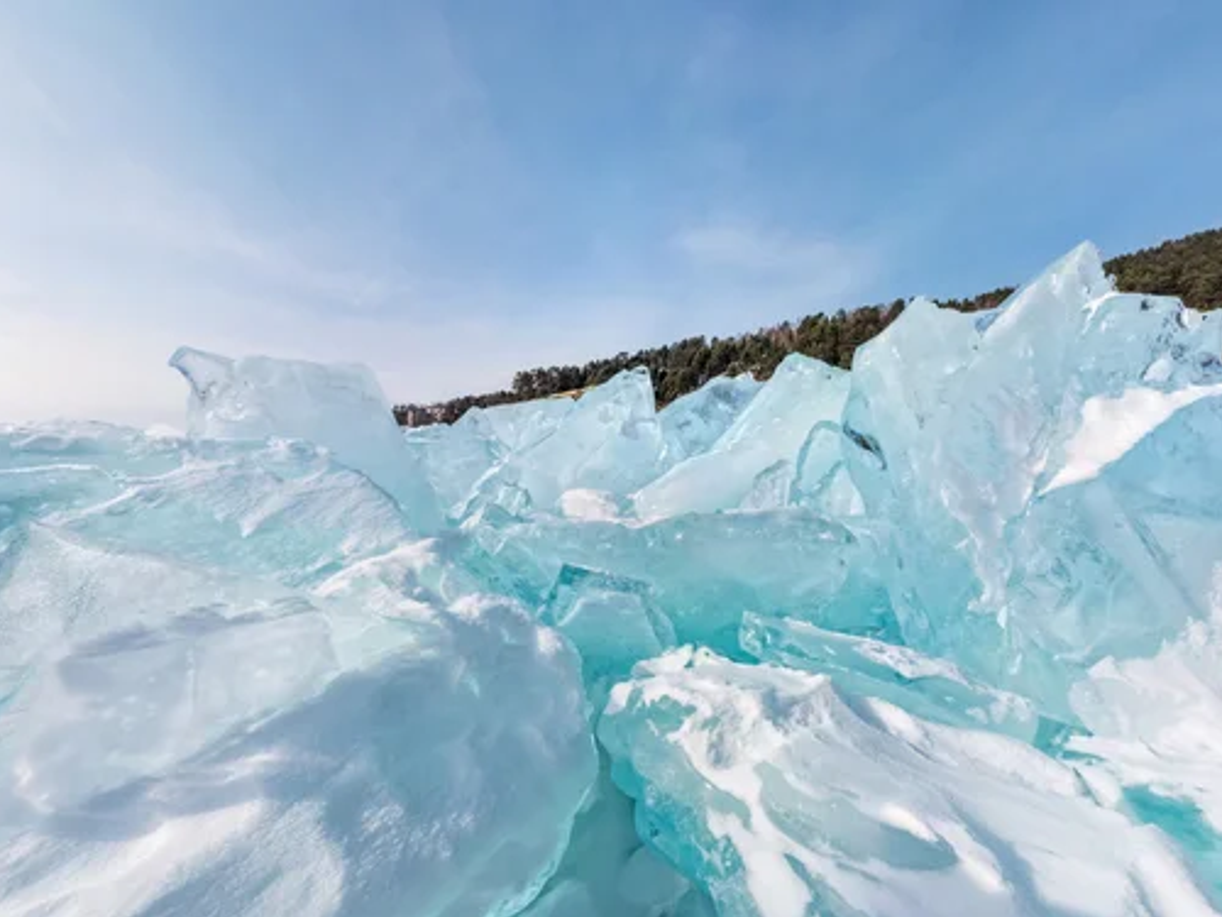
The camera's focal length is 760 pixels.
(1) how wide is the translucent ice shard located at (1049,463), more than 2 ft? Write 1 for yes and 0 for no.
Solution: 1
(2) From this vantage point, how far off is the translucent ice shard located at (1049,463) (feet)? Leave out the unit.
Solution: 5.3
